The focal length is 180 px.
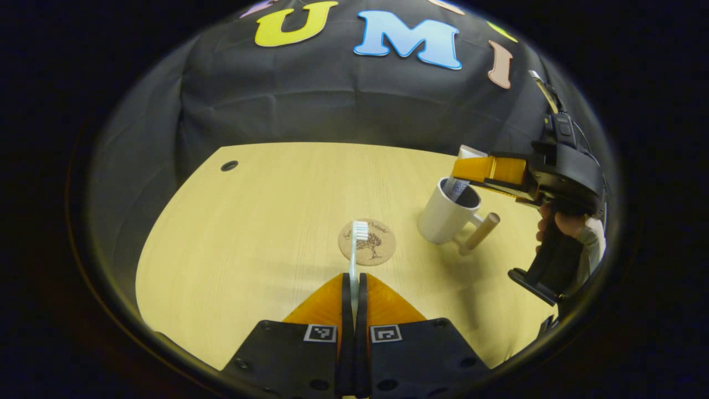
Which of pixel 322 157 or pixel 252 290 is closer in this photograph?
pixel 252 290

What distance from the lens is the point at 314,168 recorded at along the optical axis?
19.69 inches

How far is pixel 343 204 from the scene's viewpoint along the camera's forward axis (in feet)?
1.302

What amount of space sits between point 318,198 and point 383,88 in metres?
0.522

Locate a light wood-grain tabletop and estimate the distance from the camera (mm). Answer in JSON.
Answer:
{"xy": [261, 221], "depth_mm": 345}

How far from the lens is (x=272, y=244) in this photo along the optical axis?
309mm

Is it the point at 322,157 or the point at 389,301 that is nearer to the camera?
the point at 389,301

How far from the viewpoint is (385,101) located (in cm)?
56.1

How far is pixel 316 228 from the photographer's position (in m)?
0.346

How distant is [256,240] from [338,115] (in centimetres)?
58.3

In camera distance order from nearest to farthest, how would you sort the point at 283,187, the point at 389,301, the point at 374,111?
the point at 389,301 < the point at 283,187 < the point at 374,111

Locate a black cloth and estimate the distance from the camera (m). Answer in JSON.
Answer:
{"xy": [311, 93], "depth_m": 0.548}

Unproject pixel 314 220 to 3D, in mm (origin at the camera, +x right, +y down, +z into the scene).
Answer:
(-82, 38, 359)

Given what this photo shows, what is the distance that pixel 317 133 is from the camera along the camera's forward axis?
26.68 inches

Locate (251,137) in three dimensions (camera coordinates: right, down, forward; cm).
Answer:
(-48.3, -36.0, 68.4)

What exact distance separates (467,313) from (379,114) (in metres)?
0.738

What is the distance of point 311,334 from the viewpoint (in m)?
0.055

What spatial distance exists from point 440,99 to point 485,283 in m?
0.683

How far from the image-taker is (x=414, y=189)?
17.97 inches
